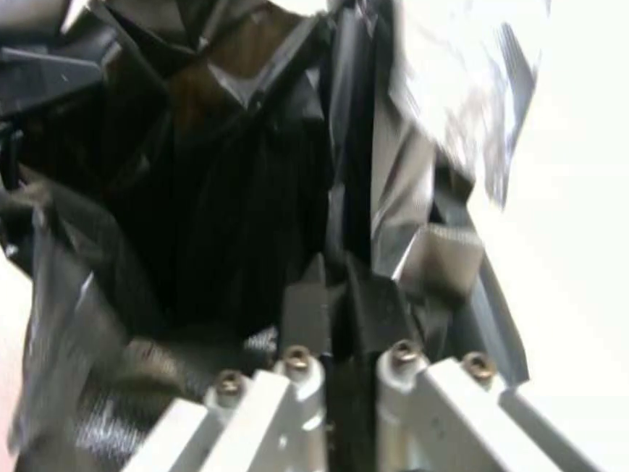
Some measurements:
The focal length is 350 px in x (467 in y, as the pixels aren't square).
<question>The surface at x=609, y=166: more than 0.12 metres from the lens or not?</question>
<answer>Yes</answer>
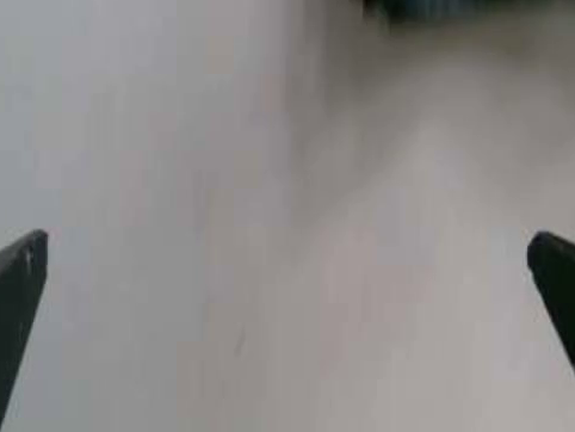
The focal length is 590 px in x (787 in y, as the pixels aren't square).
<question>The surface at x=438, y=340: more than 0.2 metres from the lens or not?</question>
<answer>Yes</answer>
